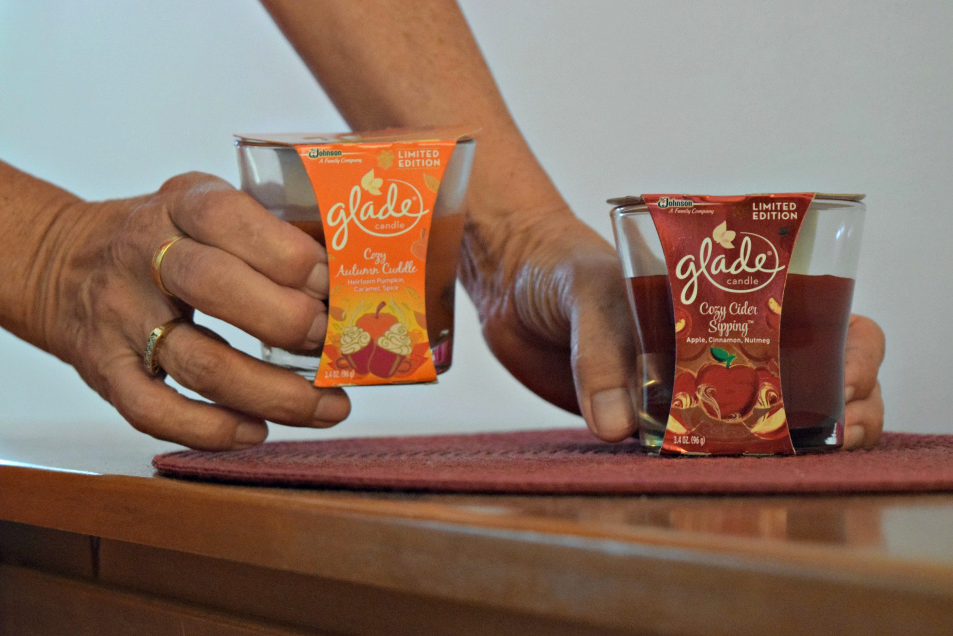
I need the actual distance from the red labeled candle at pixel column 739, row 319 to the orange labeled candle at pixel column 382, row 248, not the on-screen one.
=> Roughly 116 millimeters
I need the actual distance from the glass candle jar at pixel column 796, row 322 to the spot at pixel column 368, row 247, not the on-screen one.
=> Roughly 137 millimeters
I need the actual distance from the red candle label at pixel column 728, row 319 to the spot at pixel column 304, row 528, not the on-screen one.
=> Roughly 152 millimeters
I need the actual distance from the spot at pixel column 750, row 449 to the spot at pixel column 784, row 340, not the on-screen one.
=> Roughly 36 millimeters
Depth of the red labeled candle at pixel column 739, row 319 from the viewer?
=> Roughly 434 millimeters
